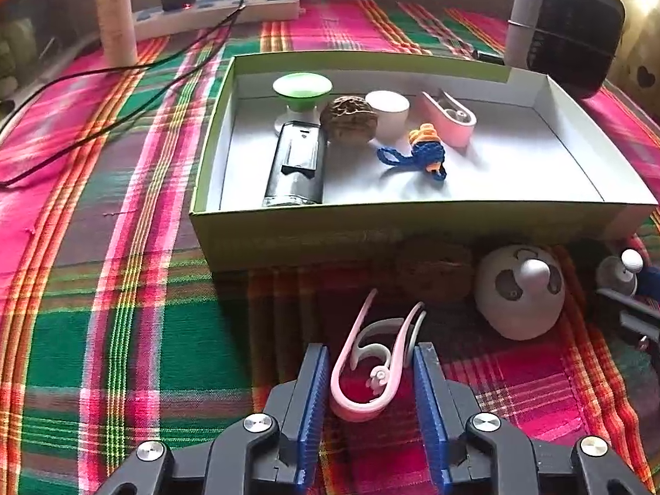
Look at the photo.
Input: If the robot turns its camera a little to the right, does the tray at (538,174) move toward the middle of the view?
Output: Yes.
Input: With only the camera's flash lighting them and equally reflective surfaces, which should I tell someone will look brighter, the walnut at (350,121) or the pink clip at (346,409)?
Output: The pink clip.
